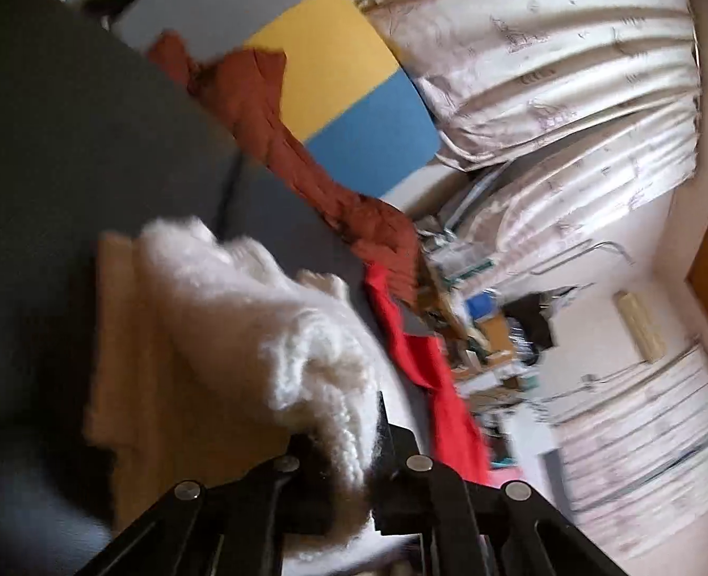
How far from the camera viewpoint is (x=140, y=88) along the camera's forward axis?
0.287 m

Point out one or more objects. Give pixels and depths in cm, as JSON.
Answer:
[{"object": "rust quilted jacket", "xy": [275, 120], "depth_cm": 71.2}]

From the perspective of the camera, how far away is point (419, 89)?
3.265 ft

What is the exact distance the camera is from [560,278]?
211.9 cm

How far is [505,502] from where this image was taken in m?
0.060

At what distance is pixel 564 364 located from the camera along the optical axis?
100.79 inches

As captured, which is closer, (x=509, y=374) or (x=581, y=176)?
(x=581, y=176)

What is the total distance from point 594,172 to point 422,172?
0.940 metres

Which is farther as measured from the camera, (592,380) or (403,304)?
(592,380)

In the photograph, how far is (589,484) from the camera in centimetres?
190.0

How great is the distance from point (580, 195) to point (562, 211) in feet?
0.480

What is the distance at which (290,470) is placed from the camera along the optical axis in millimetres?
75

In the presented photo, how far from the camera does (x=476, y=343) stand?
185.1 centimetres

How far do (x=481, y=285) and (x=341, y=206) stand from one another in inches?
53.93

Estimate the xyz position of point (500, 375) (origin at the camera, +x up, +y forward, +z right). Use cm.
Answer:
(-66.2, 225.0, 113.8)

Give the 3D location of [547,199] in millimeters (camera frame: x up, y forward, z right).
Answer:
(460, 1370, 968)

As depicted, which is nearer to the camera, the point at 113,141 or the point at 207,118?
the point at 113,141

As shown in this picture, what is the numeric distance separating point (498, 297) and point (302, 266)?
2.085m
